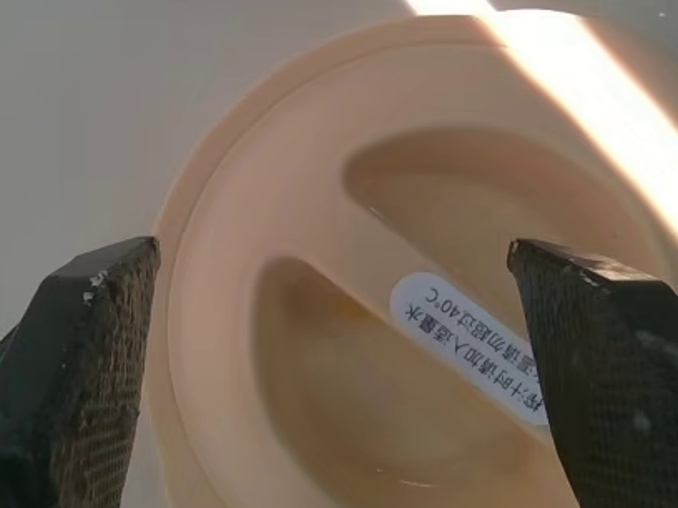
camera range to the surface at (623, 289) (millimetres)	79
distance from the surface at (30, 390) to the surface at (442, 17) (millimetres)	104
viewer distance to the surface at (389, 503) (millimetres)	135
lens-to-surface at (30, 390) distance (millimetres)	61
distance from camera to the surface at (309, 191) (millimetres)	128
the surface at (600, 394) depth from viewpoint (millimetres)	81
